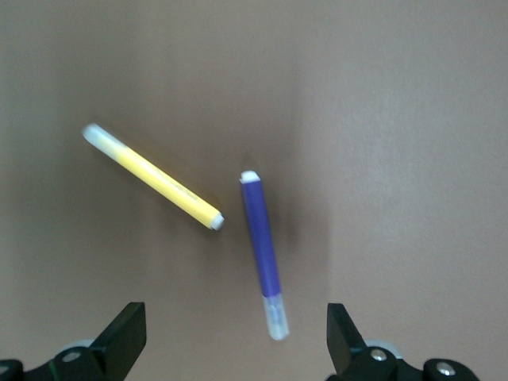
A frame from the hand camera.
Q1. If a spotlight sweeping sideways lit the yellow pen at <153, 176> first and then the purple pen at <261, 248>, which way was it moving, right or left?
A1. right

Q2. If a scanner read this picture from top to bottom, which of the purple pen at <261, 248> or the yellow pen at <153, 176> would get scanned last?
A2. the purple pen

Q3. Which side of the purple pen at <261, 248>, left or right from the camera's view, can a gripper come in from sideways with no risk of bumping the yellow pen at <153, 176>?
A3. right

